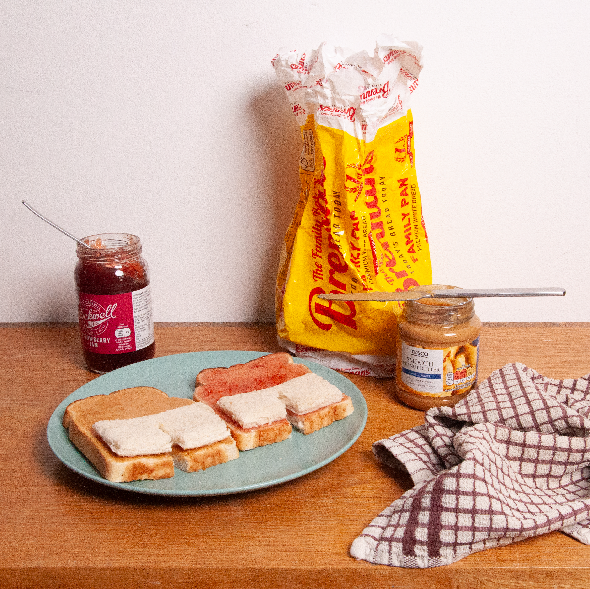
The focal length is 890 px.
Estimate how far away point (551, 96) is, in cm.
90.8
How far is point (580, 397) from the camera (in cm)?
74.6
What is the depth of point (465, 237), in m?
0.955
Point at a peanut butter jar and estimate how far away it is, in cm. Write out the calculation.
Location: (436, 350)
Edge pixels: (426, 409), (447, 285)
Span in the image = √((447 − 426)² + (409 − 285)²) = 126 px
True span ≈ 10.9 cm
Depth = focal length × true span / span in the image = 890 × 10.9 / 126 = 77.0 cm
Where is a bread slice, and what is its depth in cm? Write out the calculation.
Location: (131, 409)
Edge pixels: (64, 416), (235, 457)
Span in the image = √((235 − 64)² + (457 − 416)²) = 176 px
True span ≈ 13.8 cm
Depth = focal length × true span / span in the image = 890 × 13.8 / 176 = 69.8 cm
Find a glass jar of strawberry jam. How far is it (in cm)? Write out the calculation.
Location: (114, 301)
Edge pixels: (109, 233), (118, 367)
Span in the image = √((118 − 109)² + (367 − 233)²) = 134 px
True span ≈ 12.7 cm
Depth = focal length × true span / span in the image = 890 × 12.7 / 134 = 84.4 cm
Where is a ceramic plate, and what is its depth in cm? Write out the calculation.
Location: (233, 470)
Edge pixels: (52, 418), (356, 437)
Span in the image = √((356 − 52)² + (437 − 418)²) = 305 px
True span ≈ 24.5 cm
Depth = focal length × true span / span in the image = 890 × 24.5 / 305 = 71.5 cm
